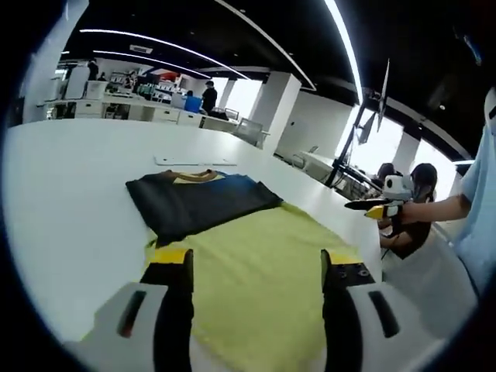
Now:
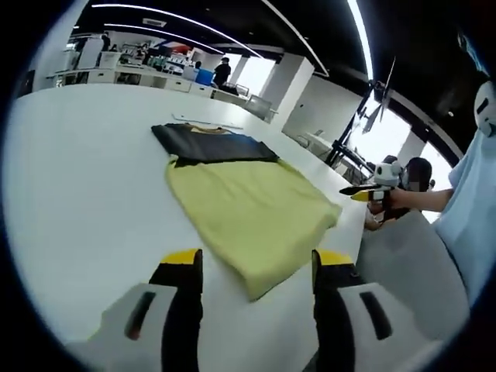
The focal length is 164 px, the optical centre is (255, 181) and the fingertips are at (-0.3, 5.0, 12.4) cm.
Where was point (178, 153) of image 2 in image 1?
[158, 227]
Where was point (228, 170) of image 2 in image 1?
[223, 237]
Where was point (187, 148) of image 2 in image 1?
[170, 215]
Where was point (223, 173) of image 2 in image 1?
[217, 242]
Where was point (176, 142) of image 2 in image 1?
[155, 207]
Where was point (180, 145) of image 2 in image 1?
[160, 212]
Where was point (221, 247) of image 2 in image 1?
[222, 356]
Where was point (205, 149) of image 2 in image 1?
[193, 212]
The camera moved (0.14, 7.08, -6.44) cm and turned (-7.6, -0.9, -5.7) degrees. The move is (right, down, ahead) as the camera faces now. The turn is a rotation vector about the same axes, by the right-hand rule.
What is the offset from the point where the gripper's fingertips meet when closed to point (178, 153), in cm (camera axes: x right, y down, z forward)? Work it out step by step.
Same point in image 1: (158, 227)
Lens distortion: too large to triangulate
Depth by eye ≈ 26.3 cm
Right of the camera ≈ -13.6 cm
Down from the camera ≈ -5.1 cm
Offset = (right, down, depth) - fingertips = (-13.6, -5.1, 26.3) - (-0.3, 5.0, 12.4) = (-13.3, -10.1, 13.9) cm
Between the fingers? no
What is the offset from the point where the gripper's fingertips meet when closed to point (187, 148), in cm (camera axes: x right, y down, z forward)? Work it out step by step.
Same point in image 1: (170, 215)
Lens distortion: too large to triangulate
Depth by eye ≈ 29.4 cm
Right of the camera ≈ -13.2 cm
Down from the camera ≈ -6.5 cm
Offset = (right, down, depth) - fingertips = (-13.2, -6.5, 29.4) - (-0.3, 5.0, 12.4) = (-12.9, -11.5, 17.0) cm
Between the fingers? no
